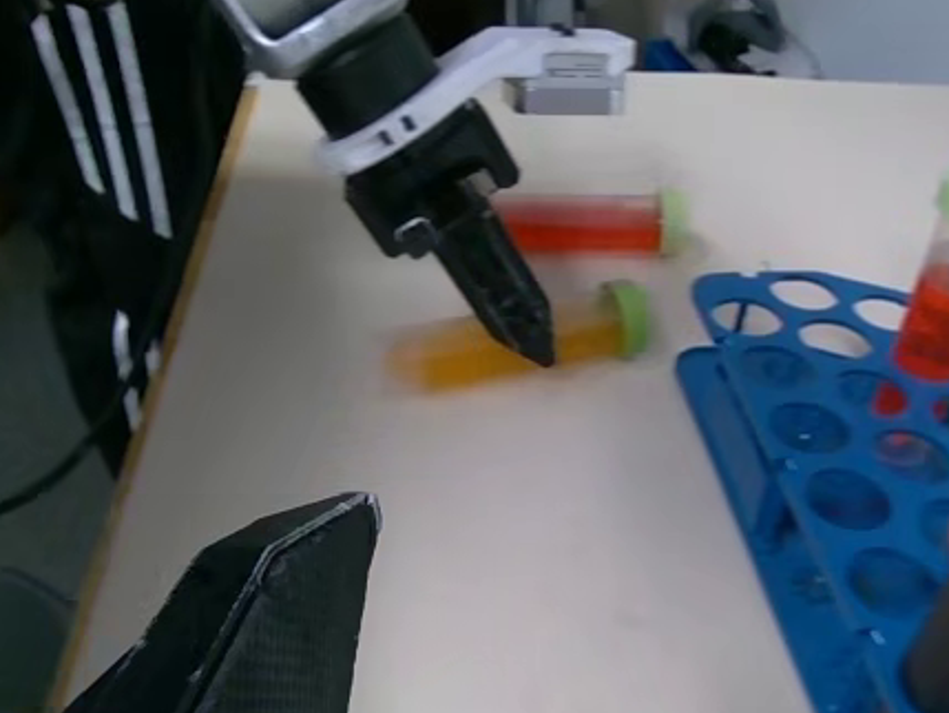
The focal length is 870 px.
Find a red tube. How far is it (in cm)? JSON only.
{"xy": [582, 222], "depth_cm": 44.4}
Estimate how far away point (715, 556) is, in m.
0.31
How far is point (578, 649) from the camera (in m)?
0.28
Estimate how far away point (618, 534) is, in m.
0.32
